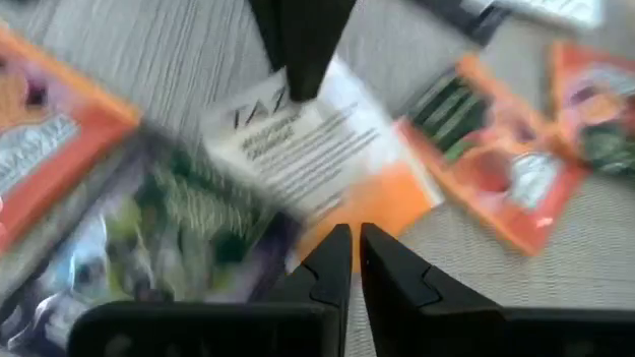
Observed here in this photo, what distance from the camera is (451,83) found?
150mm

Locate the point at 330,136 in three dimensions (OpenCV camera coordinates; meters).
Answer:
(0.005, -0.015, 0.118)

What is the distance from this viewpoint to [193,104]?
130 mm

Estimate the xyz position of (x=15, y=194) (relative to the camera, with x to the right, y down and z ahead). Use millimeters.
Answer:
(-97, 5, 105)

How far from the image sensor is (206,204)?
0.362 feet

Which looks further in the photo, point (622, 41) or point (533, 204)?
point (622, 41)

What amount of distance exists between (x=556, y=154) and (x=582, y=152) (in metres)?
0.014

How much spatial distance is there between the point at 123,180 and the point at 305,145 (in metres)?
0.063

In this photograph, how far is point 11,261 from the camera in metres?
0.098

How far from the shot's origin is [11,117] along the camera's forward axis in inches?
4.56

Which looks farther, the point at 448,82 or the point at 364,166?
the point at 448,82

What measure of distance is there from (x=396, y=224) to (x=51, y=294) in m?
0.110

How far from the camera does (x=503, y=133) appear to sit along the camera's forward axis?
0.141 m

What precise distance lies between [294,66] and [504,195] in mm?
95

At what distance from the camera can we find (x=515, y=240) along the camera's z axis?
122mm

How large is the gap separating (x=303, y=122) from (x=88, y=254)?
80mm

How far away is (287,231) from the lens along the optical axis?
0.112 m

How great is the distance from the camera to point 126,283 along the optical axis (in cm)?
9.9

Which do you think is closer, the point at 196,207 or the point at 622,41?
the point at 196,207

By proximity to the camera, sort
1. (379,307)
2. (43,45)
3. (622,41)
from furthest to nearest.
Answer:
(622,41), (43,45), (379,307)

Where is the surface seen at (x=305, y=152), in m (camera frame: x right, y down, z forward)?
(-0.004, -0.009, 0.117)

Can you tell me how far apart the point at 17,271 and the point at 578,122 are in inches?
8.75

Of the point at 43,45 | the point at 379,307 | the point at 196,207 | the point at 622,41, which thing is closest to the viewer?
the point at 379,307
